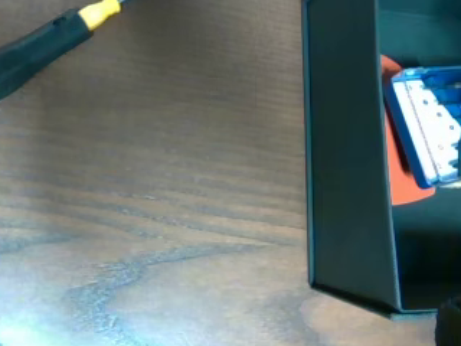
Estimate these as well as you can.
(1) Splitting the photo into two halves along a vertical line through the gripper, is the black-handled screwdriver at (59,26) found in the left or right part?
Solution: left
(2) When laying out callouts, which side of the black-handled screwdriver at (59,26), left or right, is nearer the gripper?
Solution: right
